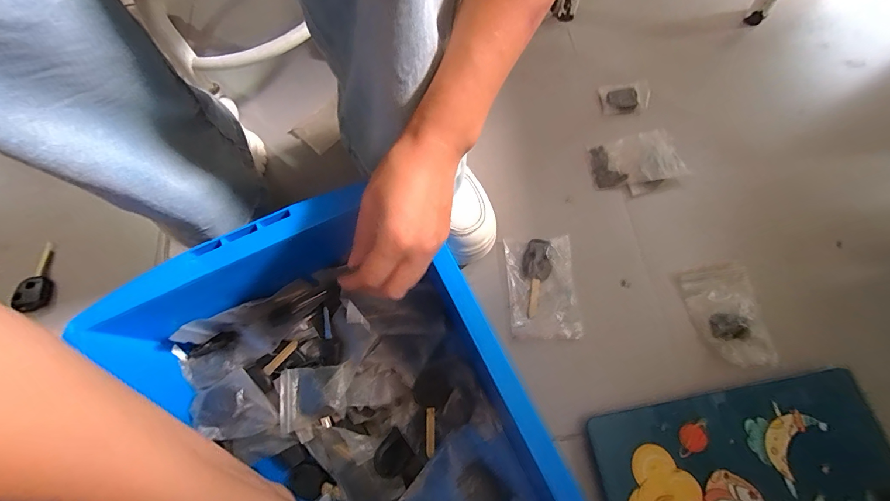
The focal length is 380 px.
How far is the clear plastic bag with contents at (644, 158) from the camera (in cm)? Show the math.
Opposite edges: (591, 177), (677, 152)
Actual size ≈ 11.5 cm
Apparent size = √((677 - 591)² + (177 - 152)²) = 90 px
Distance from the camera = focal length · actual size / apparent size = 380 · 11.5 / 90 = 48.6 cm
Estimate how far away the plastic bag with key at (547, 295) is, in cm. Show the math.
Opposite edges: (543, 239), (543, 339)
Actual size ≈ 11.5 cm
Apparent size = 339 - 239 = 100 px
Distance from the camera = focal length · actual size / apparent size = 380 · 11.5 / 100 = 43.7 cm
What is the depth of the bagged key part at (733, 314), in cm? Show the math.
Opposite edges: (707, 265), (744, 367)
Actual size ≈ 12.2 cm
Apparent size = √((744 - 707)² + (367 - 265)²) = 109 px
Distance from the camera = focal length · actual size / apparent size = 380 · 12.2 / 109 = 42.5 cm
